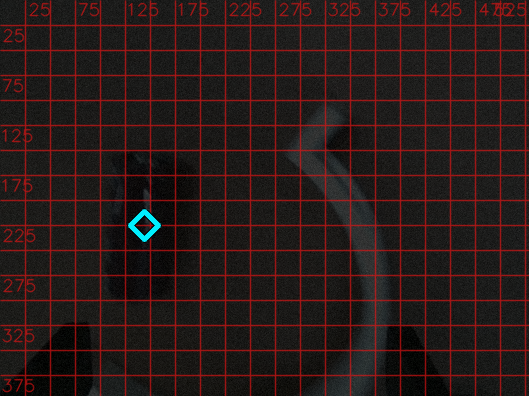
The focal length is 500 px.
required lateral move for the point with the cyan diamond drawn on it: Left
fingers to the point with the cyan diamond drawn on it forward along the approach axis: 2 inches
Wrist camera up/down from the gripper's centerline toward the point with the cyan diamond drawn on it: Up
